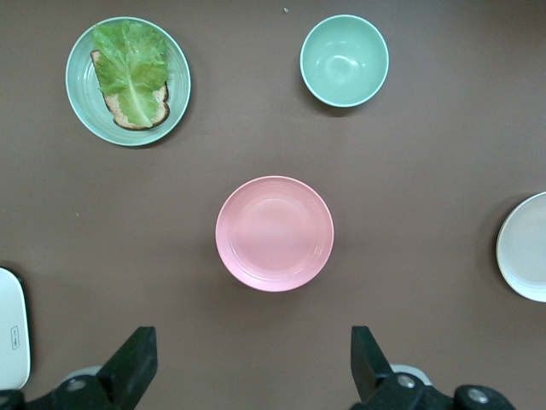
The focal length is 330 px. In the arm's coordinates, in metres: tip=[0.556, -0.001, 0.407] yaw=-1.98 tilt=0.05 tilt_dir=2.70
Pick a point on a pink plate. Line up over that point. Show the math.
Pink plate: at (274, 224)
Going straight down, the gripper lands at: (270, 211)
Gap right in the picture ≈ 0.005 m
Gap up in the picture ≈ -0.023 m
Picture right, in the arm's axes = (cos(yaw), sin(yaw)) = (cos(-1.98), sin(-1.98)) = (-0.398, -0.917)
Picture up, in the arm's axes = (-sin(yaw), cos(yaw)) = (0.917, -0.398)
Move = gap right · picture right + gap up · picture up = 0.005 · (-0.398, -0.917) + (-0.023) · (0.917, -0.398) = (-0.023, 0.005) m
New position = tip + move = (0.556, -0.001) + (-0.023, 0.005) = (0.533, 0.004) m
Length of the move = √((-0.023)² + 0.005²) = 0.024 m
Lined up to begin with (within 0.02 m)? 0.024 ≥ 0.02, so no
